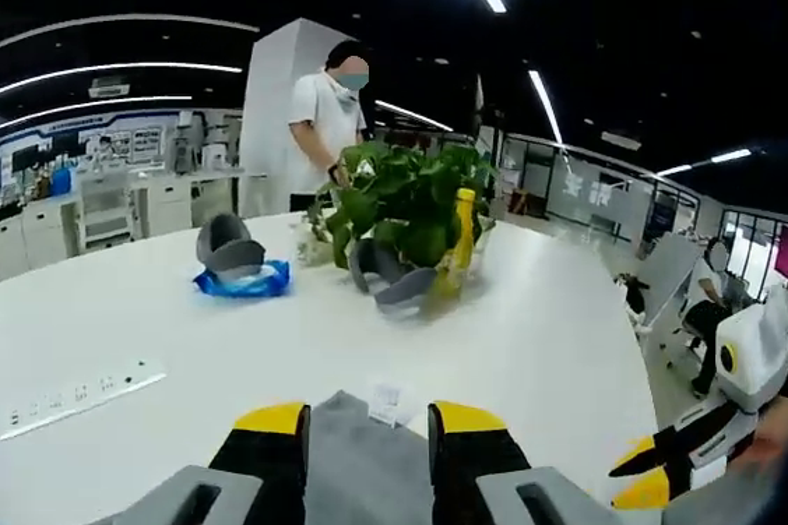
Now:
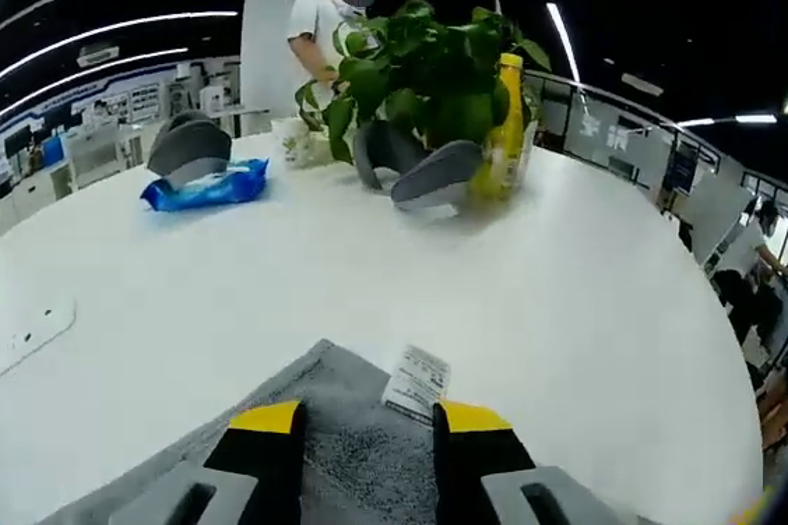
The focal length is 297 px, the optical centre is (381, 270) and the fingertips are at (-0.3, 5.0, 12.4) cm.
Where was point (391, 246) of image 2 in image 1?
[376, 336]
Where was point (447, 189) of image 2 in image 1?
[412, 299]
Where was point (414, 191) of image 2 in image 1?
[390, 300]
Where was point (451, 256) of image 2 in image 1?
[419, 341]
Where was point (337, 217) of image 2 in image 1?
[340, 313]
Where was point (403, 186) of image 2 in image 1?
[383, 296]
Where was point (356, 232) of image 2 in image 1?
[354, 326]
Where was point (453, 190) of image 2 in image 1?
[416, 299]
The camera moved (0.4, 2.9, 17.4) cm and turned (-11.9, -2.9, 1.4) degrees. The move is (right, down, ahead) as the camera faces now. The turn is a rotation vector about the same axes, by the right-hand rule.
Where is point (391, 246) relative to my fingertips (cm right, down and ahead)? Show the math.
Match in image 1: (376, 336)
Lens distortion: too large to triangulate
Estimated depth ~ 25.5 cm
Right of the camera = (x - centre x) * depth / focal length = (391 - 381) * 25.5 / 297 = 0.9 cm
Down from the camera = (y - centre y) * depth / focal length = (246 - 270) * 25.5 / 297 = -2.1 cm
From the fingertips = (right, down, depth) - fingertips = (0.9, -2.1, 25.5) - (-0.3, 5.0, 12.4) = (1.2, -7.1, 13.1) cm
Between the fingers? no
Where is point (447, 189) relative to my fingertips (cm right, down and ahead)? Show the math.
Match in image 1: (412, 299)
Lens distortion: too large to triangulate
Estimated depth ~ 29.8 cm
Right of the camera ~ 7.0 cm
Down from the camera ~ -8.5 cm
From the fingertips = (right, down, depth) - fingertips = (7.0, -8.5, 29.8) - (-0.3, 5.0, 12.4) = (7.3, -13.5, 17.4) cm
Between the fingers? no
